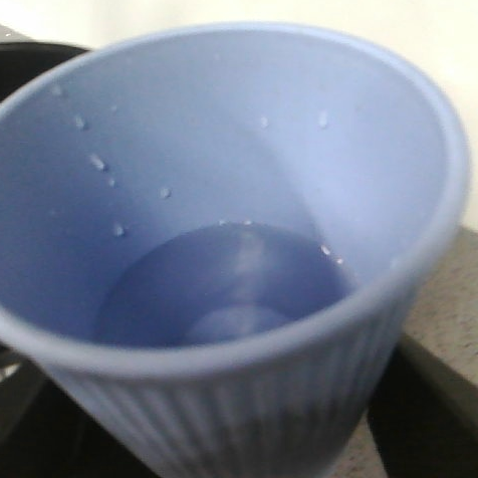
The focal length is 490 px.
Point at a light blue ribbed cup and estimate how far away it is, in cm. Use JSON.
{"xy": [303, 131], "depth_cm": 10.4}
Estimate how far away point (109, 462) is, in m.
0.110
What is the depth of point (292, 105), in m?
0.102
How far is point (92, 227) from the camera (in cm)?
11.3
